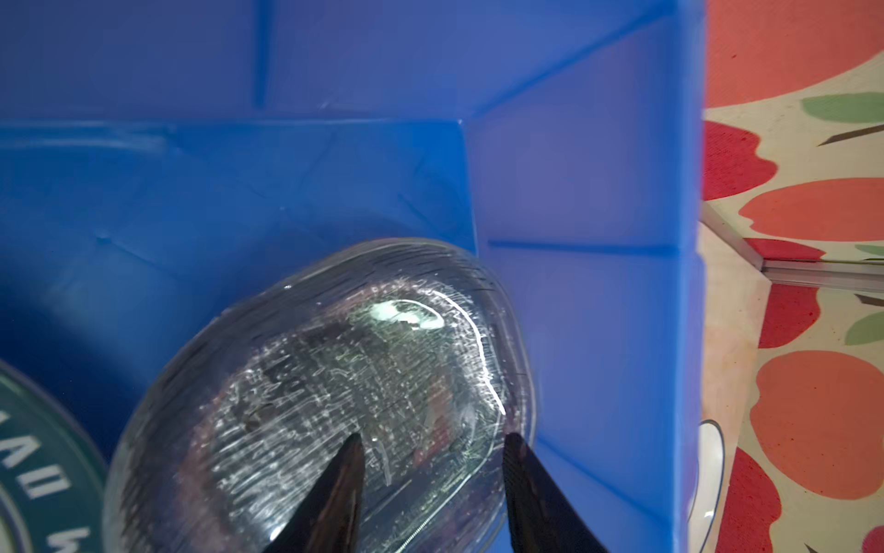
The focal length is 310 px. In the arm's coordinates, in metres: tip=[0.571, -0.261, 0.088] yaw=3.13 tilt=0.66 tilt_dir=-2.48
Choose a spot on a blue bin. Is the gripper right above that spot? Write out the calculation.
Blue bin: at (222, 139)
Spot straight below the gripper: (384, 398)
Gap right in the picture ~ -0.051 m
Gap up in the picture ~ 0.092 m
Picture right, in the arm's axes = (cos(yaw), sin(yaw)) = (cos(3.13), sin(3.13)) = (-1.000, 0.012)
Picture up, in the arm's axes = (-sin(yaw), cos(yaw)) = (-0.012, -1.000)
Move = gap right * picture right + gap up * picture up = -0.051 * (-1.000, 0.012) + 0.092 * (-0.012, -1.000) = (0.050, -0.093) m
New position = tip + move = (0.571, -0.261) + (0.050, -0.093) = (0.621, -0.354) m
Length of the move = sqrt(0.050**2 + (-0.093)**2) = 0.106 m
Lined up (within 0.02 m)? 0.106 >= 0.02, so no
